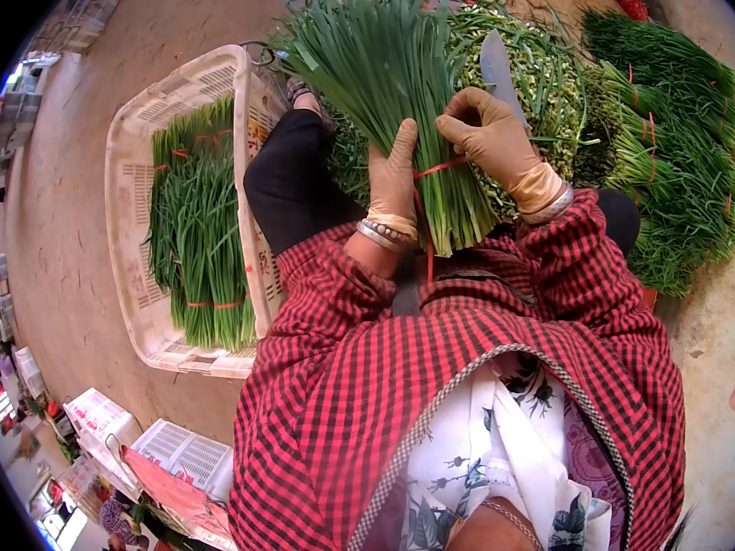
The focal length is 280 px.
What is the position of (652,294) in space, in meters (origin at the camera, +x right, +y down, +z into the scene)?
(1.217, 0.078, 0.734)

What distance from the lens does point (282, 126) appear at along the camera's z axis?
53.4 cm

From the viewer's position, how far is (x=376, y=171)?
0.302 metres

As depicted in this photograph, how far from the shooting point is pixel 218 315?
0.585 meters

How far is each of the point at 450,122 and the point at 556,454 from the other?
29.7cm

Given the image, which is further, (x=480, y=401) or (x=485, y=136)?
(x=485, y=136)

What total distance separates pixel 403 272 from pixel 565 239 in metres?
0.210

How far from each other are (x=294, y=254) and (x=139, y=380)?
5.088ft

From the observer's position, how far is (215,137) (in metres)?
0.567

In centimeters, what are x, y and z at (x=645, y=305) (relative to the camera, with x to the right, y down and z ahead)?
(30.3, 3.3, 19.4)

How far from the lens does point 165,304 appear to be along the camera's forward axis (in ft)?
2.271

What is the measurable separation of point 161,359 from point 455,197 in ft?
2.432

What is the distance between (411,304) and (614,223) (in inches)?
13.36

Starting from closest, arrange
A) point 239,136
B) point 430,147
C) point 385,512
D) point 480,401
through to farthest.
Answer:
1. point 385,512
2. point 480,401
3. point 430,147
4. point 239,136

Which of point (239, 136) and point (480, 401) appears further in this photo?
point (239, 136)

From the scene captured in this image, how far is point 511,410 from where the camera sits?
163 millimetres

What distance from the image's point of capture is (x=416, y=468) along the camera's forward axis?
14.8 cm

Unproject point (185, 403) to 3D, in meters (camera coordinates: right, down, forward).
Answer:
(-0.922, 0.623, 1.080)

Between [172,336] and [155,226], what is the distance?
0.323m

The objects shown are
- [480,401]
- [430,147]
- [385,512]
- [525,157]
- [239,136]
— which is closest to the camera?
[385,512]

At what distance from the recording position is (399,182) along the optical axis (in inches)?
11.22

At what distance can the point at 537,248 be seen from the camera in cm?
24.2
